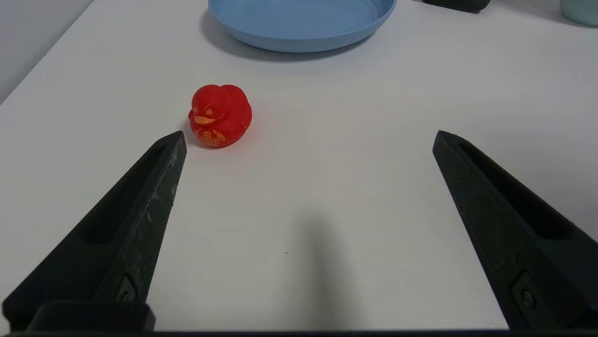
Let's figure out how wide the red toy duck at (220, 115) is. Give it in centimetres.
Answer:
roughly 4.4 cm
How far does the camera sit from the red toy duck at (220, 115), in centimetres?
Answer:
roughly 23.1 cm
